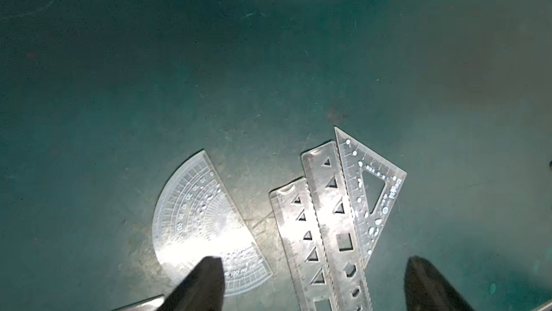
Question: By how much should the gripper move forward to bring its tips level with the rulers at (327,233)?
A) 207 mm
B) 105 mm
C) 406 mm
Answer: B

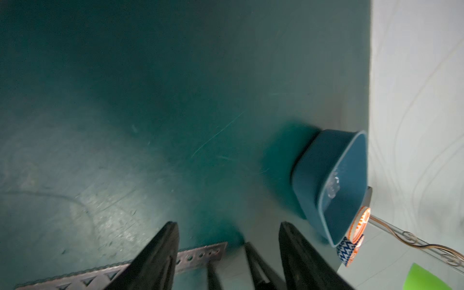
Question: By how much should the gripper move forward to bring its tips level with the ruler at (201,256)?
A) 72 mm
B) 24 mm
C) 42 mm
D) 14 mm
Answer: A

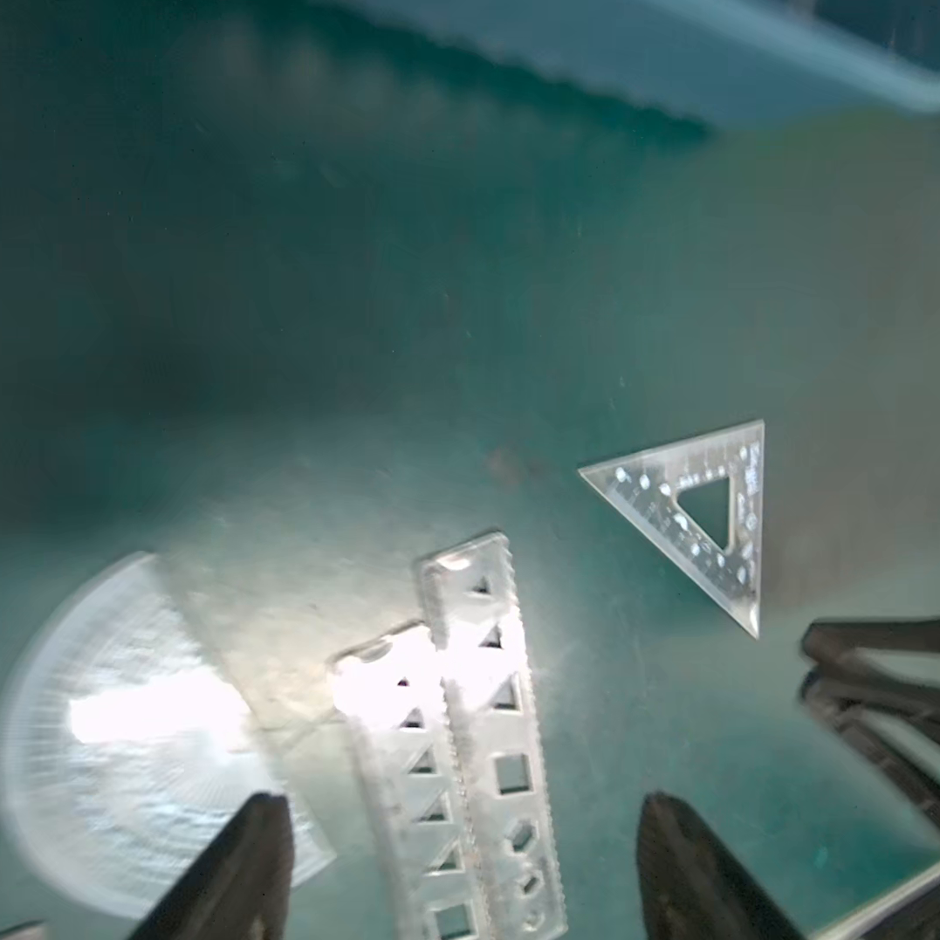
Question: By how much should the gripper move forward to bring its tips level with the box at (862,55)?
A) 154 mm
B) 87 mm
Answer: B

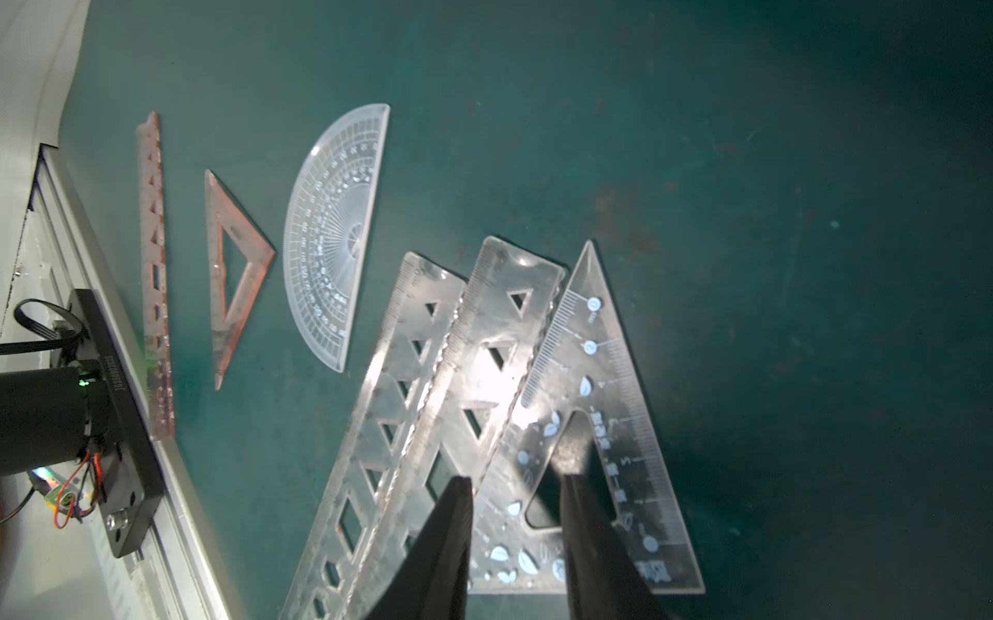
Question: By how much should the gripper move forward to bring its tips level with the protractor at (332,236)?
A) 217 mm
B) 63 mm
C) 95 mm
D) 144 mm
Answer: C

